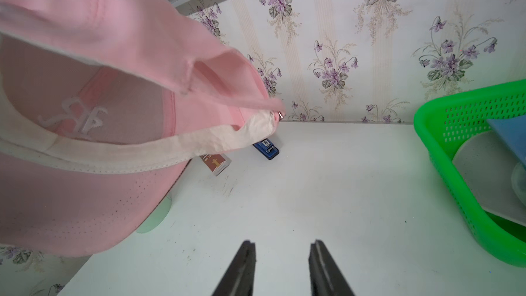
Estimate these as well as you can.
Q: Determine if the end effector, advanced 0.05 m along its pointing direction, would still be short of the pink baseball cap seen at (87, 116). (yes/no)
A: Yes.
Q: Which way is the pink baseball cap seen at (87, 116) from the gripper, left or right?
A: Left.
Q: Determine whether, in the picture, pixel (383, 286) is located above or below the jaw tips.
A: Below.
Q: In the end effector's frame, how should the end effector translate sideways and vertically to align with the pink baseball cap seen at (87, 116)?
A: Left 0.177 m, up 0.024 m.
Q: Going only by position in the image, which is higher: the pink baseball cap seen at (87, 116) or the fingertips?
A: The pink baseball cap seen at (87, 116).
